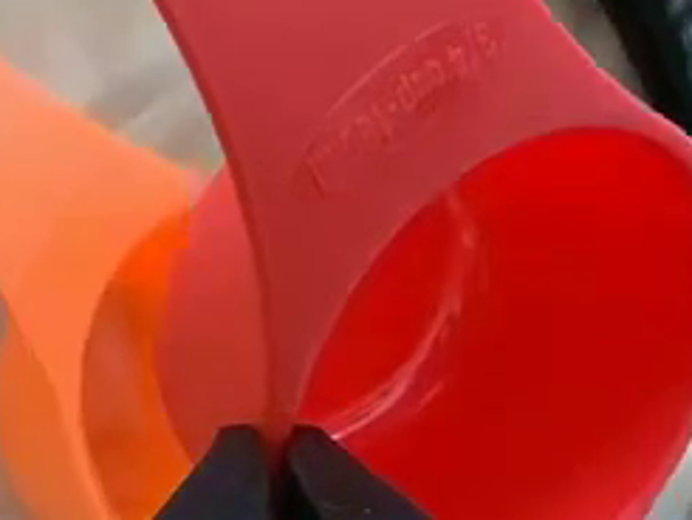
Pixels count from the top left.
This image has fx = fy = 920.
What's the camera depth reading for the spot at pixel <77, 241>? 159 mm.
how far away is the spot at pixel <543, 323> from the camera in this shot 147 mm.
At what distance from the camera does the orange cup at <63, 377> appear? 150 mm.
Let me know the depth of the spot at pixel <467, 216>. 147 mm.
